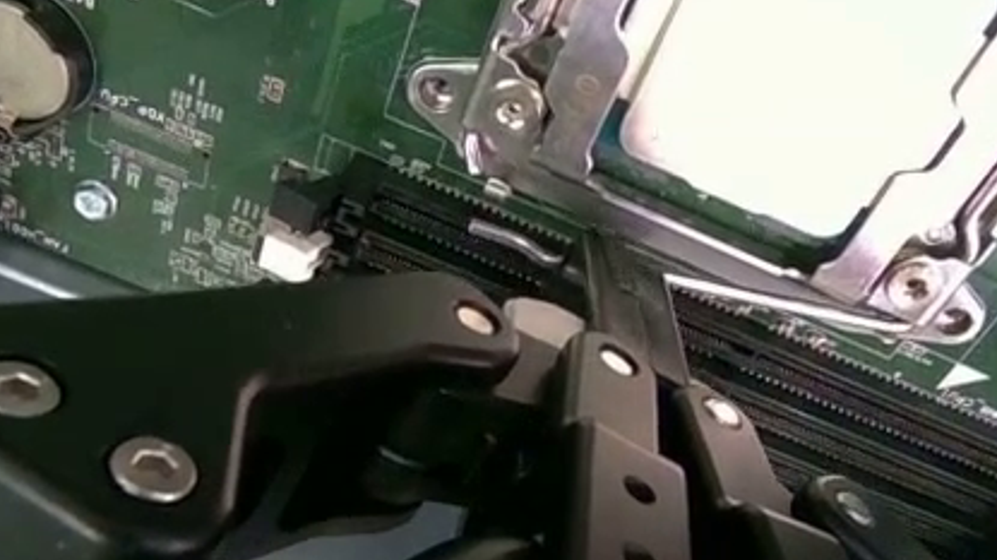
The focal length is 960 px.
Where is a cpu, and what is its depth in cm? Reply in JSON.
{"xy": [815, 20], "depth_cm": 12.9}
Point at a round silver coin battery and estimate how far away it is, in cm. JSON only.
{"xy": [13, 58], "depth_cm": 15.3}
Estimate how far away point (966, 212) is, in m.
0.14
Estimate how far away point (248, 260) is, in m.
0.18
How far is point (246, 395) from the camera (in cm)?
8.6
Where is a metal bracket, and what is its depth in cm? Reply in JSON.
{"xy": [563, 20], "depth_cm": 13.7}
